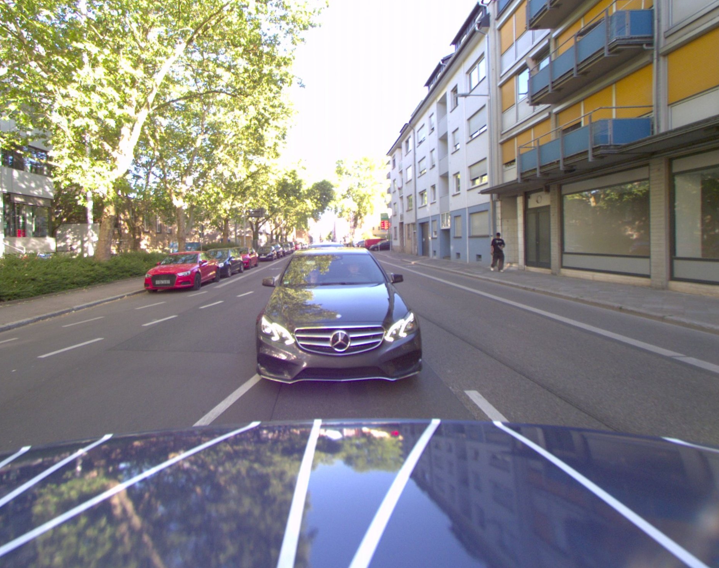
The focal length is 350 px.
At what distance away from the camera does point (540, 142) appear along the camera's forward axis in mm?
11923

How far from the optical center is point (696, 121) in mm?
8804

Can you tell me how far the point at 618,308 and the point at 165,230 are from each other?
2146 inches

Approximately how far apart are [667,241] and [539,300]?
10.7 ft

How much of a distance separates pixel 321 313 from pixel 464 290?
918 centimetres

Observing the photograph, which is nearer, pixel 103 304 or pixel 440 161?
pixel 103 304

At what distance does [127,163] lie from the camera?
13.4m

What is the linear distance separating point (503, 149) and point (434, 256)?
12.2 m

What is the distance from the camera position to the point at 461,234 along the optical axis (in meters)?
22.9

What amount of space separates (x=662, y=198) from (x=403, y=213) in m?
29.8

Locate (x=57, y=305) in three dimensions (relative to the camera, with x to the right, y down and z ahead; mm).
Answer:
(-8865, 672, 9362)

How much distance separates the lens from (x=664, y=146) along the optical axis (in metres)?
8.49

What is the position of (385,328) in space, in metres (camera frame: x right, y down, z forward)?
(0.23, 0.43, 3.67)

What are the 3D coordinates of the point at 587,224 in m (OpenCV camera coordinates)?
(8.22, -2.25, 13.73)

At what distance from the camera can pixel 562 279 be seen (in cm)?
1377

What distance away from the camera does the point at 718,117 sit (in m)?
8.38

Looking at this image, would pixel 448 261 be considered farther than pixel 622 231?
Yes

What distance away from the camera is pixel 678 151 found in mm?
9174

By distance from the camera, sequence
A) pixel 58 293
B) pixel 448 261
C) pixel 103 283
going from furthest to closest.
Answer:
1. pixel 448 261
2. pixel 103 283
3. pixel 58 293

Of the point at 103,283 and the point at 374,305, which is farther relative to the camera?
the point at 103,283

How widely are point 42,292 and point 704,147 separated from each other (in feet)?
58.3

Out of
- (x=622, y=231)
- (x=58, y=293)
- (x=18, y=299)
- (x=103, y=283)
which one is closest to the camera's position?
(x=18, y=299)

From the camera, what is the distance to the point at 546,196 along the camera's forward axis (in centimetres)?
1447
